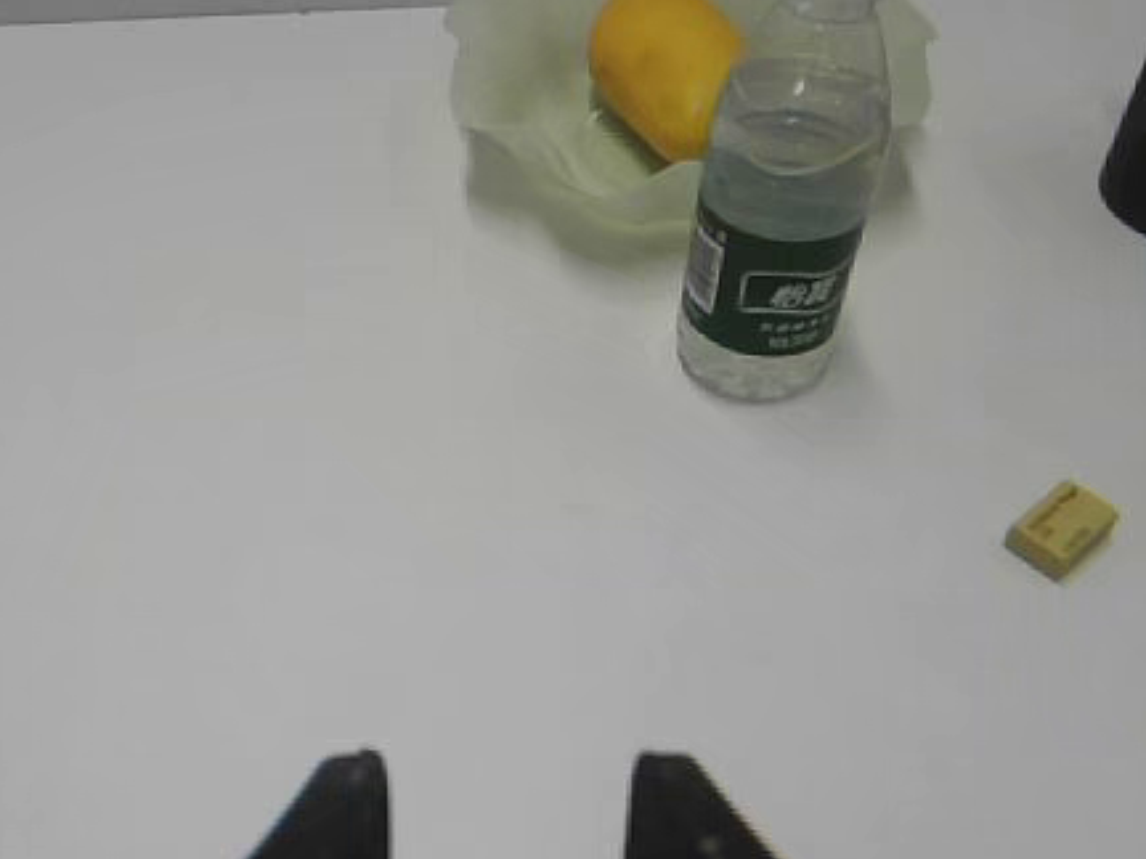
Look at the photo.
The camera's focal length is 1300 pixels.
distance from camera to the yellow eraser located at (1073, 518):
0.44 meters
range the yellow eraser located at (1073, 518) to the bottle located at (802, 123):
0.16 meters
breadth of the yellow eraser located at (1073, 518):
0.02 meters
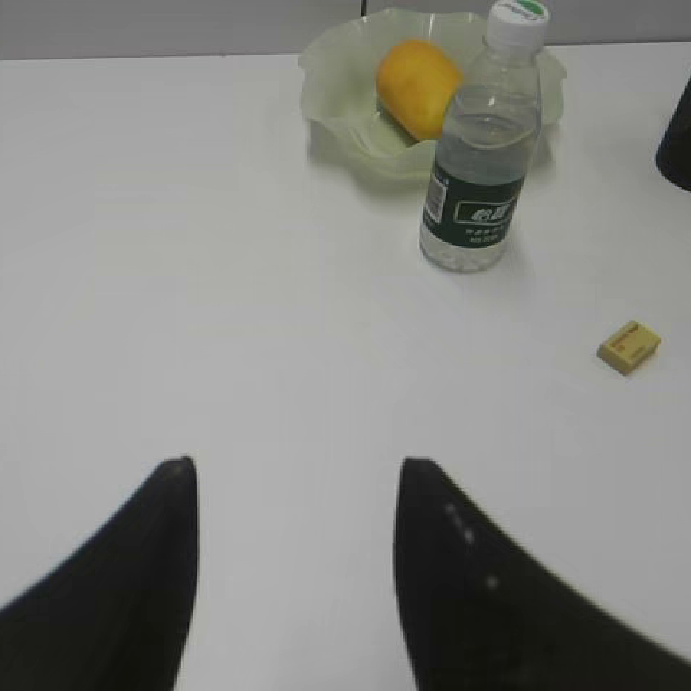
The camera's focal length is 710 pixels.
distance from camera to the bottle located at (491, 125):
0.41 meters
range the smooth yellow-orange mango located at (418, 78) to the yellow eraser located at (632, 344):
0.26 meters
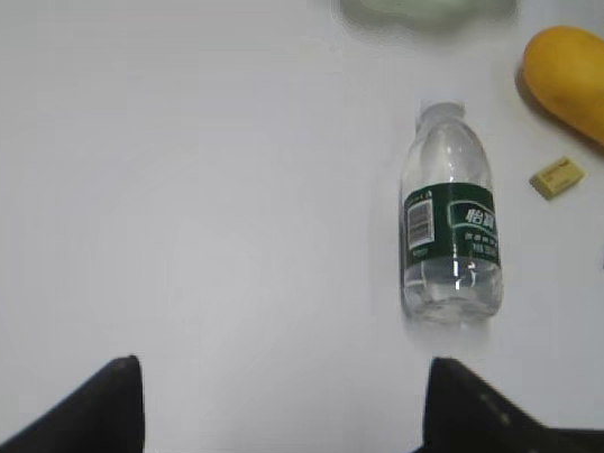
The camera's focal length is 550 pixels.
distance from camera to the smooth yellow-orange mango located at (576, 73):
0.42 meters
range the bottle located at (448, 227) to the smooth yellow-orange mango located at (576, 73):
0.18 meters
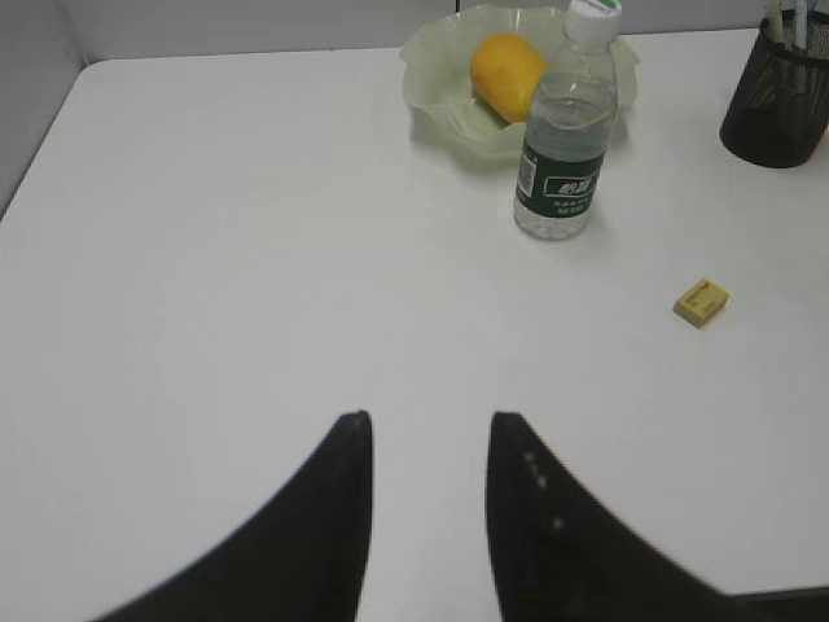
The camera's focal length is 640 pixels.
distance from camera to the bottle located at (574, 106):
0.41 meters
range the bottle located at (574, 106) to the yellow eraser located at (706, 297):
0.16 meters
